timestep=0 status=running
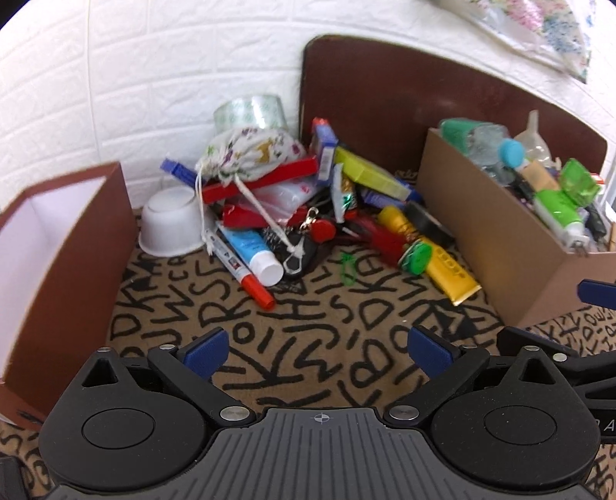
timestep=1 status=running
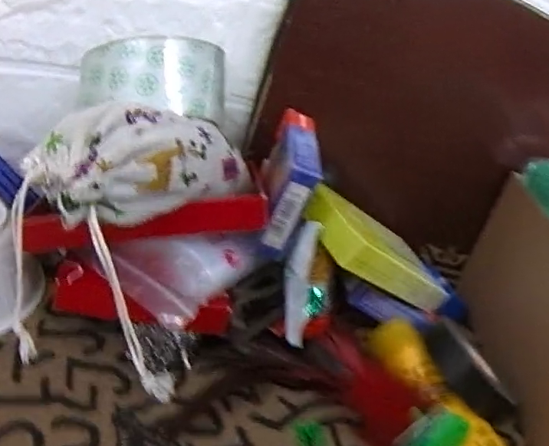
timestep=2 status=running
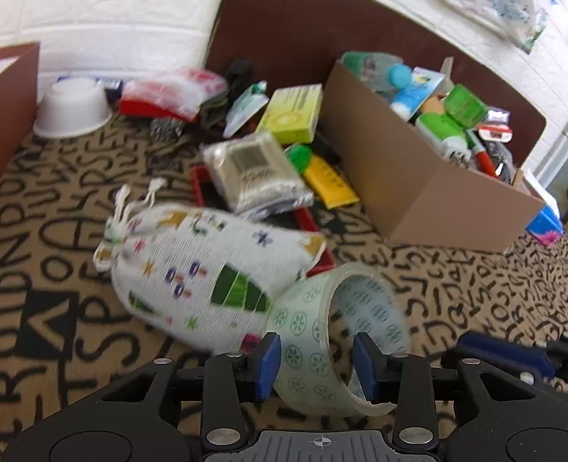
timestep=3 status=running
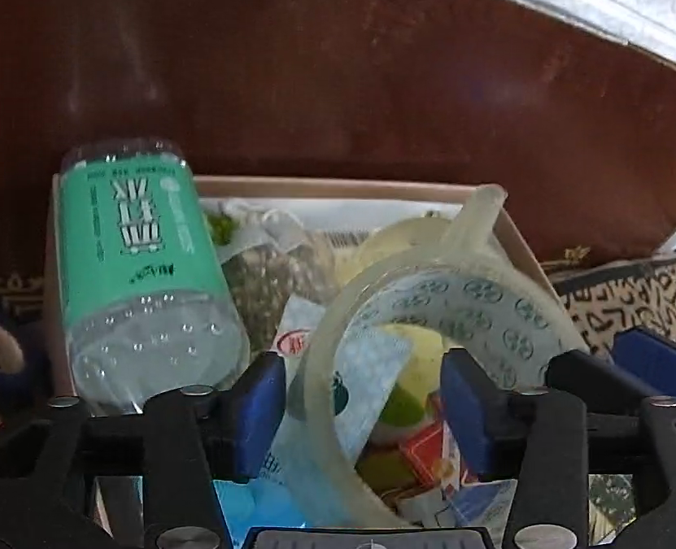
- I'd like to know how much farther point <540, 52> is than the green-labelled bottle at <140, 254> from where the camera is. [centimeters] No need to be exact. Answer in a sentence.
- Point <540, 52> is farther from the camera than the green-labelled bottle at <140, 254> by 12 centimeters.
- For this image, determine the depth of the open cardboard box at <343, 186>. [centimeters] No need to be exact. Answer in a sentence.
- Along the camera's viewing axis, the open cardboard box at <343, 186> is 32 centimeters out.
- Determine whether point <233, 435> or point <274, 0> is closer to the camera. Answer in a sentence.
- Measured from the camera, the closer of point <233, 435> and point <274, 0> is point <233, 435>.
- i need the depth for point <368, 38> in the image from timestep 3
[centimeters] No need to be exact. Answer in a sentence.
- Measured from the camera, point <368, 38> in the image from timestep 3 is 26 centimeters away.
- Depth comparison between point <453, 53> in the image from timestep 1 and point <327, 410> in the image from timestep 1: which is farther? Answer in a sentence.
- Of point <453, 53> in the image from timestep 1 and point <327, 410> in the image from timestep 1, the one farther from the camera is point <453, 53> in the image from timestep 1.
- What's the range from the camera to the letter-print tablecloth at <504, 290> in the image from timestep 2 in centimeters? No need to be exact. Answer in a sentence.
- The camera sees the letter-print tablecloth at <504, 290> in the image from timestep 2 at a depth of 37 centimeters.
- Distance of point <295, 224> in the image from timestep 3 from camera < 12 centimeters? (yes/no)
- No.
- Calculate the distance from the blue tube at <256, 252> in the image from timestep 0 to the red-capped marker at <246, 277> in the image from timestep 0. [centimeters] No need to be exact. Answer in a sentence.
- The distance from the blue tube at <256, 252> in the image from timestep 0 to the red-capped marker at <246, 277> in the image from timestep 0 is 3 centimeters.
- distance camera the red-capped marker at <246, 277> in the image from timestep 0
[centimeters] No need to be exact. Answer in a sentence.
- Along the camera's viewing axis, the red-capped marker at <246, 277> in the image from timestep 0 is 28 centimeters out.
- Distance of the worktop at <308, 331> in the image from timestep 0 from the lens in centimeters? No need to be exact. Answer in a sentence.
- Along the camera's viewing axis, the worktop at <308, 331> in the image from timestep 0 is 26 centimeters out.
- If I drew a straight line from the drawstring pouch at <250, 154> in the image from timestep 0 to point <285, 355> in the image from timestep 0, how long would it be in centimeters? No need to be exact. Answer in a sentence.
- The real-world distance between the drawstring pouch at <250, 154> in the image from timestep 0 and point <285, 355> in the image from timestep 0 is approximately 19 centimeters.
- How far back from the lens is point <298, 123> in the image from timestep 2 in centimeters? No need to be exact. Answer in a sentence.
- Point <298, 123> in the image from timestep 2 is at a depth of 37 centimeters.
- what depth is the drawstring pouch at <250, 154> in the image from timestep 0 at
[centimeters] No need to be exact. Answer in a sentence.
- In camera coordinates, the drawstring pouch at <250, 154> in the image from timestep 0 has a depth of 27 centimeters.
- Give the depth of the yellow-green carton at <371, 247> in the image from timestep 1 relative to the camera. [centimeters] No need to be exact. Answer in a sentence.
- The camera depth at the yellow-green carton at <371, 247> in the image from timestep 1 is 32 centimeters.
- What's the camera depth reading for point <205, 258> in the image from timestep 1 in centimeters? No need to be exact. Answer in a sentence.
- The distance between the lens and point <205, 258> in the image from timestep 1 is 31 centimeters.
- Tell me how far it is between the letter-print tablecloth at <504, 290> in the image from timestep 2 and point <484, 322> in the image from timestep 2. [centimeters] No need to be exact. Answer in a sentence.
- The actual distance between the letter-print tablecloth at <504, 290> in the image from timestep 2 and point <484, 322> in the image from timestep 2 is close to 10 centimeters.
